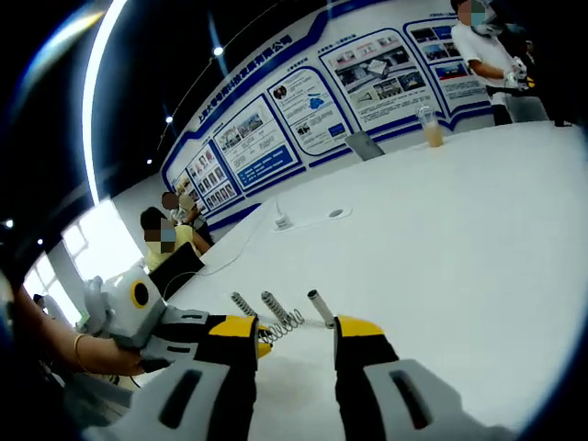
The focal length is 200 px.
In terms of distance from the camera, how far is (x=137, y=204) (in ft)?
11.624

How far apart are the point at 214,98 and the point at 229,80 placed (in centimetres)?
41.4

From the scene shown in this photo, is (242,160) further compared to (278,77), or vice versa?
(242,160)

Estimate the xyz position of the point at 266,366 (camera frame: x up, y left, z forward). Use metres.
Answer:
(-0.170, 0.037, 0.191)

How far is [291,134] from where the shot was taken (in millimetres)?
2196

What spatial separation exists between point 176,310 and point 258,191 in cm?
287.8

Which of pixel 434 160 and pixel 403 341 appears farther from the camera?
pixel 434 160

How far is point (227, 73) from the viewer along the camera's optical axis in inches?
77.15

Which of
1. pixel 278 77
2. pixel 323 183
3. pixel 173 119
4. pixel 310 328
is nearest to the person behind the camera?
pixel 310 328

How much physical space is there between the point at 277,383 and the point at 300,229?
41.6 cm

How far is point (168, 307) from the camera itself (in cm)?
18.2

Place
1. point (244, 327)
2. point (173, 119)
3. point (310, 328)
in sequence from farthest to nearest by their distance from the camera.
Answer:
point (173, 119) → point (310, 328) → point (244, 327)

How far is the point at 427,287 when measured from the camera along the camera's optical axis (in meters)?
0.180

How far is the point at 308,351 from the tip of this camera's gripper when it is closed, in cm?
10.4

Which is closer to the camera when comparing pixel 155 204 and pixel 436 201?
pixel 436 201

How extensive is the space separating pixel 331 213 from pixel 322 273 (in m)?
0.249

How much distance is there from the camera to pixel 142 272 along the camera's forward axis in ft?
0.483

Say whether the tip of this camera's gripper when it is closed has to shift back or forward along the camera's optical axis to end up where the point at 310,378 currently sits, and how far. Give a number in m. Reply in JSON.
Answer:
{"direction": "forward", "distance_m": 0.030}

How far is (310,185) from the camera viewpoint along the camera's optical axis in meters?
1.054

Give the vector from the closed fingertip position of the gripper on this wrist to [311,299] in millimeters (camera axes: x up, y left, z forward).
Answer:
(-15, -11, 67)

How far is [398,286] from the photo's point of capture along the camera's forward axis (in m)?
0.208

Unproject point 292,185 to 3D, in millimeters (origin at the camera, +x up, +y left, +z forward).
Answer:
(582, 62, 2631)

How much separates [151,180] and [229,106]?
3.309m

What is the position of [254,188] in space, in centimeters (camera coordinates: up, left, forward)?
(60.2, 66.1, 294.1)

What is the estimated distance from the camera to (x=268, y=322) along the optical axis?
0.870ft

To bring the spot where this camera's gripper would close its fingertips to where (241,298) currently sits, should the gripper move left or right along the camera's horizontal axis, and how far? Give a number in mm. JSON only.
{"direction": "left", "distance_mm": 91}

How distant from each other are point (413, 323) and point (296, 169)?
2467 mm
